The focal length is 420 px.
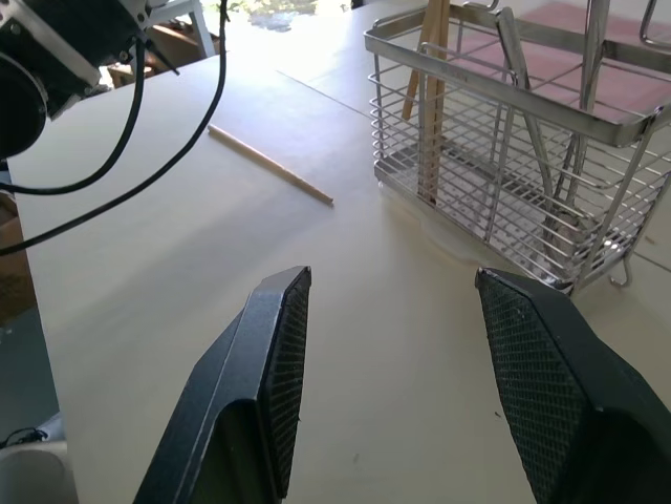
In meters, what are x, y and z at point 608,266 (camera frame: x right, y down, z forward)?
(0.194, 0.009, 0.284)

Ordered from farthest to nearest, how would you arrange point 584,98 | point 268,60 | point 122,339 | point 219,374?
point 268,60
point 122,339
point 584,98
point 219,374

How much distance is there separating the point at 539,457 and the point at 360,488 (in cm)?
16.1

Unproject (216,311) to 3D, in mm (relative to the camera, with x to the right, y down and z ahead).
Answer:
(-85, 44, 310)

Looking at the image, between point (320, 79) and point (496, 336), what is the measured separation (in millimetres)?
583

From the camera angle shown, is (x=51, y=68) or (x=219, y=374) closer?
(x=219, y=374)

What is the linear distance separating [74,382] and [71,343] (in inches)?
1.45

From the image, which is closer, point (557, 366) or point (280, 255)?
point (557, 366)

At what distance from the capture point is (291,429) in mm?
73

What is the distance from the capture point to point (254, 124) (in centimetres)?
52.4

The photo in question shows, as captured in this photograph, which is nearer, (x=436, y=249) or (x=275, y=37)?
(x=436, y=249)

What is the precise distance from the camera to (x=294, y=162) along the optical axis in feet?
1.470

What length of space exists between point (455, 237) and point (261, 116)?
0.328 m

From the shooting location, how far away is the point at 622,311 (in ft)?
0.862

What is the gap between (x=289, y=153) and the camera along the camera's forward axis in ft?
1.515

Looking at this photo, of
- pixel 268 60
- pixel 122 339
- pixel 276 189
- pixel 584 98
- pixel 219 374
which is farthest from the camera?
pixel 268 60

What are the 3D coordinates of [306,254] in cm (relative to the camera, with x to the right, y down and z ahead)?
(-1.9, 0.2, 34.2)

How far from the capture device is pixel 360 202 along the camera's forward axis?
0.382m

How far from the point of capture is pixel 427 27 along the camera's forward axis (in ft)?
0.940

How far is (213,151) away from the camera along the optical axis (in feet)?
1.591

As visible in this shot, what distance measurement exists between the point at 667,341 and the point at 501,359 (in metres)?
0.232

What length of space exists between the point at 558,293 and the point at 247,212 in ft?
1.119

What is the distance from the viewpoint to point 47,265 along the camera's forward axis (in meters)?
0.373
